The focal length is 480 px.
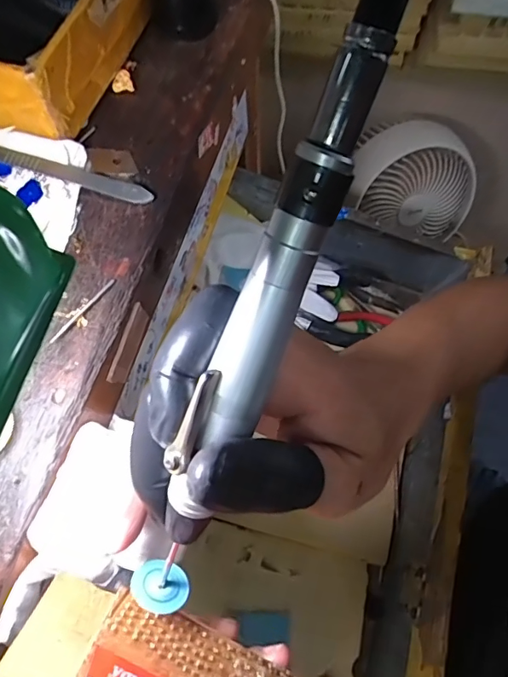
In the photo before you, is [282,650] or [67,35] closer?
[282,650]

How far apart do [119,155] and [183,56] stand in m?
0.085

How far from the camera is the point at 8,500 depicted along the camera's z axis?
8.37 inches

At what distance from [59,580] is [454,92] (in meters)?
0.663

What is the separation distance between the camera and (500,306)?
1.093 feet

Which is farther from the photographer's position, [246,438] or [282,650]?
[282,650]

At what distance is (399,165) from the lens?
59.8 centimetres

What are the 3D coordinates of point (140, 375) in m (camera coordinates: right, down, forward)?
(-0.076, 0.025, 0.323)

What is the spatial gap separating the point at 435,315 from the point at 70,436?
8.86 inches

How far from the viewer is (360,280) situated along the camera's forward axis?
512 mm

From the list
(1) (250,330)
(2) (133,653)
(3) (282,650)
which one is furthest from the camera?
(3) (282,650)

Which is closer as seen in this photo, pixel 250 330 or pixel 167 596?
pixel 250 330

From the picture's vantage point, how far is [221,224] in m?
0.494

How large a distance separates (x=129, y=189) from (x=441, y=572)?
36.0 centimetres

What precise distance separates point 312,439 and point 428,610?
286mm

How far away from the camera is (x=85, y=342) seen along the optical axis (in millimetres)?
241

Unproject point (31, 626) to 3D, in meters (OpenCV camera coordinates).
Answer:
(-0.085, 0.110, 0.186)

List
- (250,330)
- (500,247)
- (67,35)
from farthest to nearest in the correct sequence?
1. (500,247)
2. (67,35)
3. (250,330)

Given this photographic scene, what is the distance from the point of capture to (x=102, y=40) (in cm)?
27.6

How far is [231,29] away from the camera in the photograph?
315mm

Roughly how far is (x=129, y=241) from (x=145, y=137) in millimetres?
69

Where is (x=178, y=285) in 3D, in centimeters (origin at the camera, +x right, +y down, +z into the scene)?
(-5.6, -3.9, 35.9)

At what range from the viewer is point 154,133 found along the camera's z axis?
28.7 centimetres
